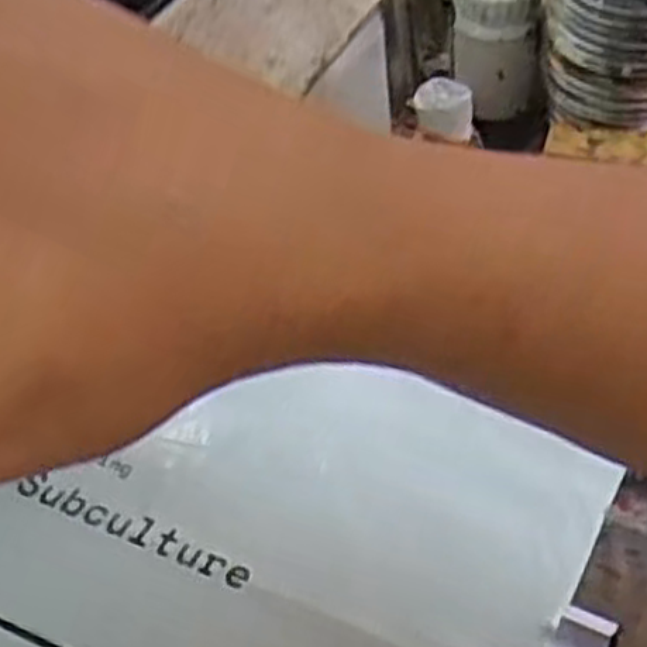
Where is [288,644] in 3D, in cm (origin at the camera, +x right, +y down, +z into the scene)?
(-1.8, 16.3, 53.9)

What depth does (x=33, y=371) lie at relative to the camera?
0.173 meters

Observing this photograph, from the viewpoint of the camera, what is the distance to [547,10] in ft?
2.312

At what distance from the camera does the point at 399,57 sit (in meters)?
0.814

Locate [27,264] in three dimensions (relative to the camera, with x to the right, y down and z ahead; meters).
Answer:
(-0.047, -0.009, 0.173)

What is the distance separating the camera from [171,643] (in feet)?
1.806

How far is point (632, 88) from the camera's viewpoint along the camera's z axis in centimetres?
67.0

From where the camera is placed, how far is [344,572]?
1.863ft

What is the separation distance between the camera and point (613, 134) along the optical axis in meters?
0.698

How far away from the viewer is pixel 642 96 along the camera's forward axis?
26.68 inches

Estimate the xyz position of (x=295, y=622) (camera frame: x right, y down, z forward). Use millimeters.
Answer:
(-14, 153, 544)

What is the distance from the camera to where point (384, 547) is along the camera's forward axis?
22.53 inches
